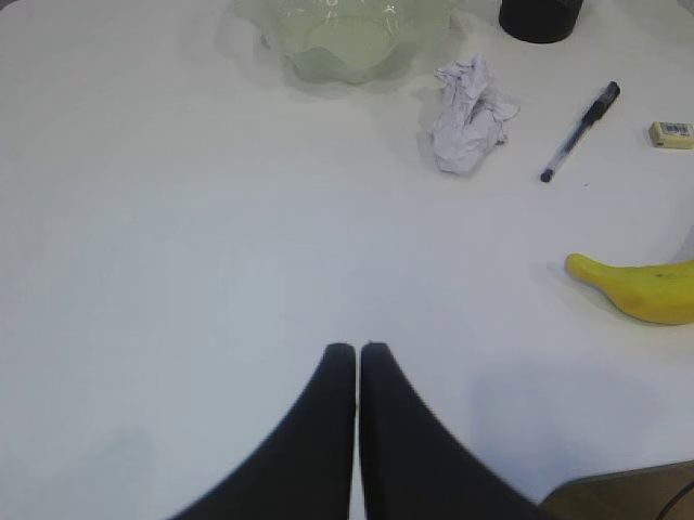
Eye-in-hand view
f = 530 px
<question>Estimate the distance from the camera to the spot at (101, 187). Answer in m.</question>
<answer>~0.454 m</answer>
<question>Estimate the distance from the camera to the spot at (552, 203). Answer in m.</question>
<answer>~0.435 m</answer>
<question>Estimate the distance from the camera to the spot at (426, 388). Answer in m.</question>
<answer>~0.347 m</answer>
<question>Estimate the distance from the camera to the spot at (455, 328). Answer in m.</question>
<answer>~0.371 m</answer>
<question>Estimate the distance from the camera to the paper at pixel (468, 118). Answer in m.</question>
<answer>~0.460 m</answer>
